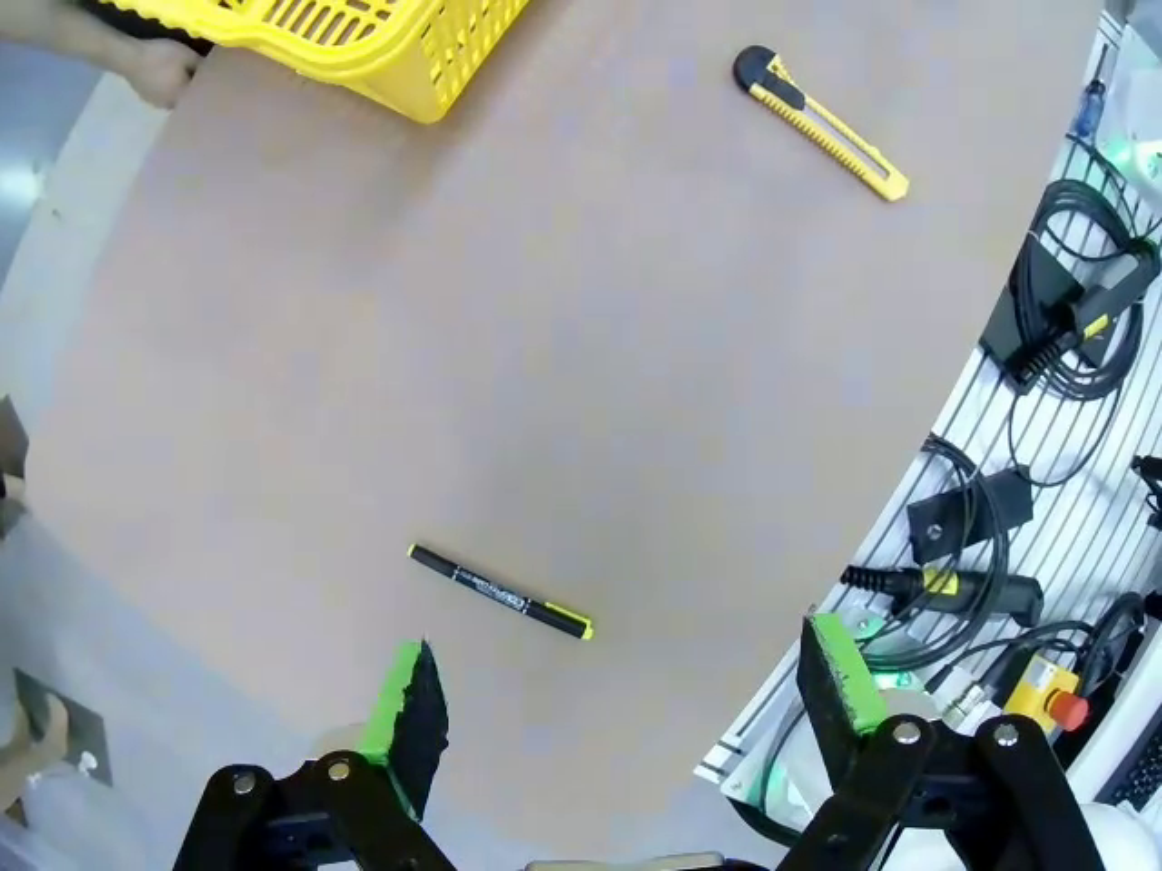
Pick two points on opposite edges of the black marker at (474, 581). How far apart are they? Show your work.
Physical size ≈ 13.2 cm
Edges: (409, 553), (592, 632)
Size in pixels = √((592 - 409)² + (632 - 553)²) = 199 px
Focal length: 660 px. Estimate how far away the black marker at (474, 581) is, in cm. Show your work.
Depth = focal length × physical size / size in pixels = 660 × 13.2 / 199 = 43.8 cm
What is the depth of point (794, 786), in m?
0.565
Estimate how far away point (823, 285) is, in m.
0.404
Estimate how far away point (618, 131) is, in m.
0.390
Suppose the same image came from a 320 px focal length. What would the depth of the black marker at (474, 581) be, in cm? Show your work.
Depth = focal length × physical size / size in pixels = 320 × 13.2 / 199 = 21.2 cm
